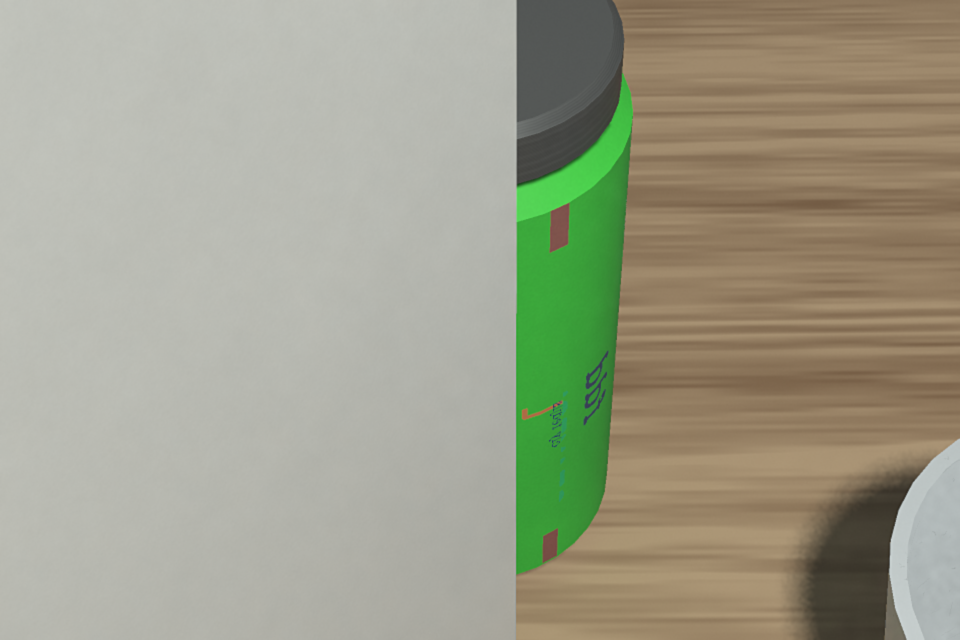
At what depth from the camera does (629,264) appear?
47.0 centimetres

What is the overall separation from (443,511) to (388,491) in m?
0.025

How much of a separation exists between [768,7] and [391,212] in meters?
0.336

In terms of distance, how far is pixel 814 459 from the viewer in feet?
1.396

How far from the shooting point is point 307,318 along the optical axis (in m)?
0.229

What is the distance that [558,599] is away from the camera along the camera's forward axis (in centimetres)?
40.0

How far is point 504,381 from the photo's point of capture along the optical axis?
29.3cm

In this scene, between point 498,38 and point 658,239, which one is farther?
point 658,239

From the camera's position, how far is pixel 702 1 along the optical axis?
1.783ft

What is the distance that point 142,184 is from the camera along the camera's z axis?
187 millimetres

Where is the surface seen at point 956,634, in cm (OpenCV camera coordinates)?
(10.1, 6.7, 35.7)

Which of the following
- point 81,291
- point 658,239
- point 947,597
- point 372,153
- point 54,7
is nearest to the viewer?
point 54,7

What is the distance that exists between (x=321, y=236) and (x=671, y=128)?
0.298 meters

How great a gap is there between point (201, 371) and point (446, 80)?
5.1 centimetres

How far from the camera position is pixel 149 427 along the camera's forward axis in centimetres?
21.1

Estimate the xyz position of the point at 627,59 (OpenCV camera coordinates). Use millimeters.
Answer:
(46, -81, 526)

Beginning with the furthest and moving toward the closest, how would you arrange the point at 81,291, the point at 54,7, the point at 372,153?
the point at 372,153 → the point at 81,291 → the point at 54,7

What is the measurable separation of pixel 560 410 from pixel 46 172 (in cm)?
19.7

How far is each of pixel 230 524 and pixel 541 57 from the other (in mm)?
111

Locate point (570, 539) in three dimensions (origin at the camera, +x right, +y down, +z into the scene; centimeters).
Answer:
(2.2, 5.2, 40.0)

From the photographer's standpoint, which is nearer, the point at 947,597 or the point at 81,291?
the point at 81,291

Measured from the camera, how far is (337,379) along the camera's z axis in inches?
9.61

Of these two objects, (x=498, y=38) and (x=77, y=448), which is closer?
(x=77, y=448)
